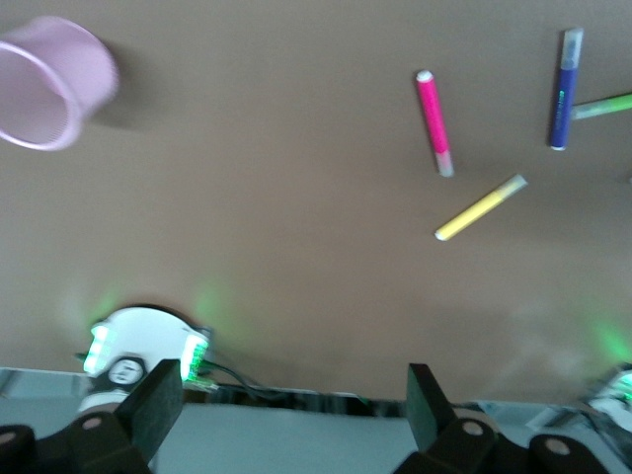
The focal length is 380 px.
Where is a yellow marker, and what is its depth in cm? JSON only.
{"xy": [516, 183], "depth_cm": 48.2}
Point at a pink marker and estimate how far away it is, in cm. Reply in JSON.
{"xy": [427, 86], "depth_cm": 39.8}
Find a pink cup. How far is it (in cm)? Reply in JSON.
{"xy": [57, 71], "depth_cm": 30.9}
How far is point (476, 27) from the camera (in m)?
0.370
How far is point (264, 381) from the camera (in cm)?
80.9
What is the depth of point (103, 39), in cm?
37.4
